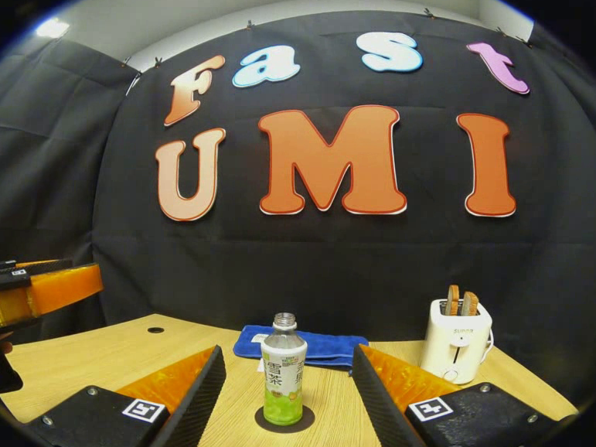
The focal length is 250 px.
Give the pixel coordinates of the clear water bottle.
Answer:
[284,371]

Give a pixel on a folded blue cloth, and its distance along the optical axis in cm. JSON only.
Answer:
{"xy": [329, 349], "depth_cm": 43.5}

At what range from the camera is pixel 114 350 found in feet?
1.260

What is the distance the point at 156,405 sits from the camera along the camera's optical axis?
56 mm

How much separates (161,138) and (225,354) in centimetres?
78.8

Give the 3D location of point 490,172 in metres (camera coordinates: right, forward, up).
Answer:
(0.430, 0.421, 0.139)

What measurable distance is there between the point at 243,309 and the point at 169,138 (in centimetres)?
66.7

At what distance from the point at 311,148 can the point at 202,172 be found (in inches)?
12.43

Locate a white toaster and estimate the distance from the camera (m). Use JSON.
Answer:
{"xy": [456, 340], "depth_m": 0.285}

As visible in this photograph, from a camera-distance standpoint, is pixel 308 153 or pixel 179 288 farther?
pixel 179 288

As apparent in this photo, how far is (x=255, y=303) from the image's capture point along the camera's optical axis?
59.3 cm

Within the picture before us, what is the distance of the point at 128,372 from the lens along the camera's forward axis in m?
0.311

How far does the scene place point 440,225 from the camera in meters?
0.464

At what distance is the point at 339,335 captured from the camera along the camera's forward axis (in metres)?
0.535

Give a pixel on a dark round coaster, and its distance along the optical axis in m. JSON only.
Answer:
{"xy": [297, 427], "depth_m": 0.225}

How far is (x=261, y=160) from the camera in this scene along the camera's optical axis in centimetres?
59.4

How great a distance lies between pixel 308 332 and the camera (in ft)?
1.754

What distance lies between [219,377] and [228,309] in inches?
21.82

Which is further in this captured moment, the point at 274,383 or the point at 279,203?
the point at 279,203

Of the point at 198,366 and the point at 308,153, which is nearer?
the point at 198,366

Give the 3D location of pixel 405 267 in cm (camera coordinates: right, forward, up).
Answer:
(23.2, 49.1, -10.4)
